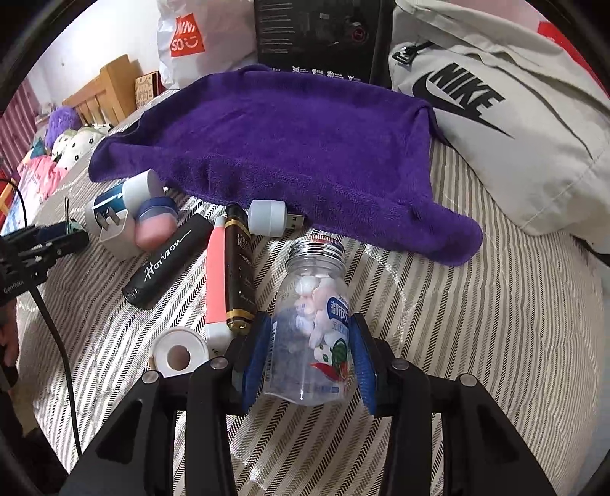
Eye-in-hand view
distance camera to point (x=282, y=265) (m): 0.143
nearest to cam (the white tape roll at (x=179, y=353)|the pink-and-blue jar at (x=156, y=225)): white tape roll
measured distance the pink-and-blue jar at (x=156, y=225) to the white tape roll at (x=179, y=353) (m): 0.096
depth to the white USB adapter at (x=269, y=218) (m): 0.138
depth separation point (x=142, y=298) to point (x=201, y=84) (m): 0.137
